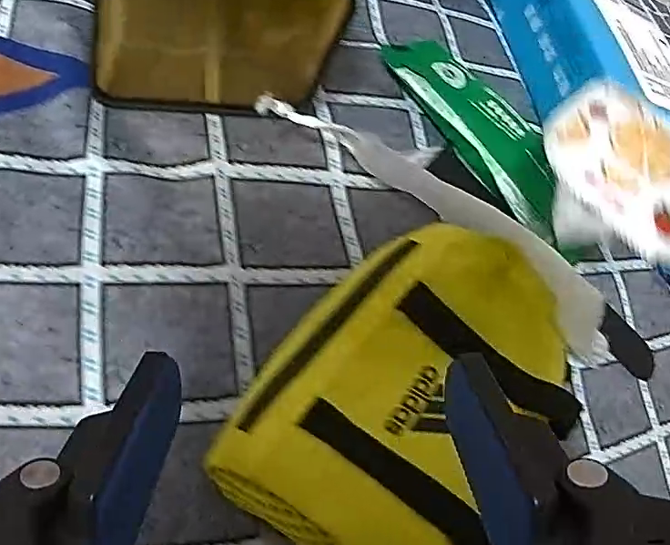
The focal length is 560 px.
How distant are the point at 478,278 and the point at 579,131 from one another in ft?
0.213

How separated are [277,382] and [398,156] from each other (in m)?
0.100

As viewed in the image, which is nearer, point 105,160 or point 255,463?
point 255,463

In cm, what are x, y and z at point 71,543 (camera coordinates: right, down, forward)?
(-3.6, 3.8, 6.5)

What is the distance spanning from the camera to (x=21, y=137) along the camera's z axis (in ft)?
0.511

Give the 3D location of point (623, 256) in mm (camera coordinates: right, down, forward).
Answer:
(136, -5, 239)

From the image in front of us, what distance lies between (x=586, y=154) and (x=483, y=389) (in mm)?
108

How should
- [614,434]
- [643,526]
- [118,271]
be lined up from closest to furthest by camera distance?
[643,526] < [118,271] < [614,434]

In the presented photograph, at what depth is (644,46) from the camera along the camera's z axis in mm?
238

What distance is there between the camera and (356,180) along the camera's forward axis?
201 millimetres

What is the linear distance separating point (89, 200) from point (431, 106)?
0.460 feet

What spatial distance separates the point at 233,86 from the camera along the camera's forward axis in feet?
0.598

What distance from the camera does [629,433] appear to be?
20.0 centimetres

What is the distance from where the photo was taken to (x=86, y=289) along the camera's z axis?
0.145 metres

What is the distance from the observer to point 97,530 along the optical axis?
0.067 metres

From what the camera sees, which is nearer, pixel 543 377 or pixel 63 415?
pixel 63 415

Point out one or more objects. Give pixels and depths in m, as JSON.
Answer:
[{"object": "yellow pouch", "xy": [375, 437], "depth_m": 0.139}]

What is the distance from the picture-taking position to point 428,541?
126mm
